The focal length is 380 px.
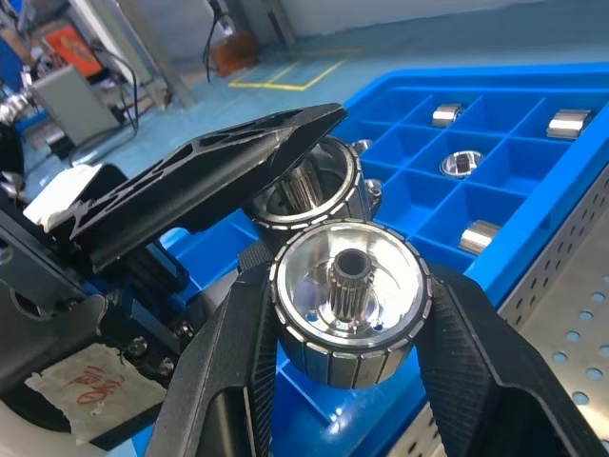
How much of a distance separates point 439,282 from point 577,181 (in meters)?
0.169

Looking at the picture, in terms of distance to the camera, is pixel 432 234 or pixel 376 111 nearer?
pixel 432 234

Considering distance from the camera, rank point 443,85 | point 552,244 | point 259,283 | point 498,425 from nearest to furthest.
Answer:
1. point 498,425
2. point 259,283
3. point 552,244
4. point 443,85

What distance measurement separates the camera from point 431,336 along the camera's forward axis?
0.081 meters

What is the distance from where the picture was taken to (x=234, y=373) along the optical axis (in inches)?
2.39

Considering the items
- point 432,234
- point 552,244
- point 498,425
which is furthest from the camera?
point 432,234

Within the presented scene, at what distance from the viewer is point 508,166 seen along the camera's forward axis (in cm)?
27.6

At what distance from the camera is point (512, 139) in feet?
0.856

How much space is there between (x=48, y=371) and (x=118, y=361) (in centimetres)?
1.5

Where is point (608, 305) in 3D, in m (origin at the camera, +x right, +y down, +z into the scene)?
(0.168, 0.042, 0.201)

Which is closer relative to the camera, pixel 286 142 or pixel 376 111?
pixel 286 142

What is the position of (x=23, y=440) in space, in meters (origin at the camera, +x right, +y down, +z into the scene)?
(-0.064, 0.049, 0.086)

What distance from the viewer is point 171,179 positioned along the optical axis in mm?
93

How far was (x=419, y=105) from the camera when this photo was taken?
1.132 feet

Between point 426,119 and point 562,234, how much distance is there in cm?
18.4

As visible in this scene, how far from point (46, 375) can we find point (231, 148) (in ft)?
0.220

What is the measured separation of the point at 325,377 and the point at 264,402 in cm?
1.8

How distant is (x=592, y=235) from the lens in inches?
9.12

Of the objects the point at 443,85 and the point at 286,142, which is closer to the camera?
the point at 286,142

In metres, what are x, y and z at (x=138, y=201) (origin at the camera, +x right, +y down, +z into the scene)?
(-0.040, -0.007, 0.093)

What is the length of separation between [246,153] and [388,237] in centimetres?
4.1

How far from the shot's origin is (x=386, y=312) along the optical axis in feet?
0.266

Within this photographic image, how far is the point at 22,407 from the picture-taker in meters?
0.085
